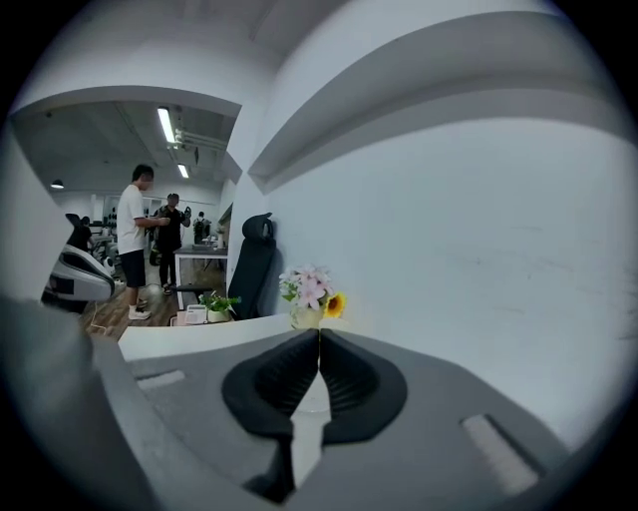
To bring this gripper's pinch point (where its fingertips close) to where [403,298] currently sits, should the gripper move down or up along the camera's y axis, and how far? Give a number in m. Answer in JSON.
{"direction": "down", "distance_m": 0.047}

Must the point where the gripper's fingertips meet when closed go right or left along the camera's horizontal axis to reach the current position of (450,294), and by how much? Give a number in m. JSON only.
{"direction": "right", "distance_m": 0.254}

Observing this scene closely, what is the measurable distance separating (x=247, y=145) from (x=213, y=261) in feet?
11.971

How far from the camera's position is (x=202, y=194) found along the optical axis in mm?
3972

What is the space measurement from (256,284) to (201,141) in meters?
3.687

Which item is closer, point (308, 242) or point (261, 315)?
point (308, 242)

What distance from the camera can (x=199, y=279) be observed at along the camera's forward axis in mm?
2535

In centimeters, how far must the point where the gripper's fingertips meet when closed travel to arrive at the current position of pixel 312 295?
25.4

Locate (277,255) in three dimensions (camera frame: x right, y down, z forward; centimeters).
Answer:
(-23.4, 1.1, 81.2)

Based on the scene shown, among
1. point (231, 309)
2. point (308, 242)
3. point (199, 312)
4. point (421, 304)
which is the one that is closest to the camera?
point (421, 304)

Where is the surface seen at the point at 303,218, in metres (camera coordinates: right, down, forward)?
(-0.071, -0.154, 0.631)

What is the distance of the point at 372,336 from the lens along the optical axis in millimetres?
353

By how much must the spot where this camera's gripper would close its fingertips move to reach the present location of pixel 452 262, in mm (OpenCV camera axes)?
(256, -36, 124)

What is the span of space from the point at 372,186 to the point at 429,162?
0.155 m

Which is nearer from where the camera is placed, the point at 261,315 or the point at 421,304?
the point at 421,304

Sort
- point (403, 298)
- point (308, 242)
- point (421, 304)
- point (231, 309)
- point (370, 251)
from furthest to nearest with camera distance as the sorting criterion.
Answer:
point (231, 309) → point (308, 242) → point (370, 251) → point (403, 298) → point (421, 304)

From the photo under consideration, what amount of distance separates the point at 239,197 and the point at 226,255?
1.105 metres

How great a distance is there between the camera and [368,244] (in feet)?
1.258

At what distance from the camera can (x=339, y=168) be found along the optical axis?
18.68 inches

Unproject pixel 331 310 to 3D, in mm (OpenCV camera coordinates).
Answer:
(32, 160, 406)

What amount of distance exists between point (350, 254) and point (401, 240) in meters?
0.152

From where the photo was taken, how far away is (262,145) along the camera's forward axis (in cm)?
70.2

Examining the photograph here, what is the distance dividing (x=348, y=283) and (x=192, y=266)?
3.598 m

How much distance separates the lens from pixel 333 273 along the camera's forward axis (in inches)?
18.79

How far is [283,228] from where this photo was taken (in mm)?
776

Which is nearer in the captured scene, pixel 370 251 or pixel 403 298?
pixel 403 298

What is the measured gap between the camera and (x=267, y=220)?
860 mm
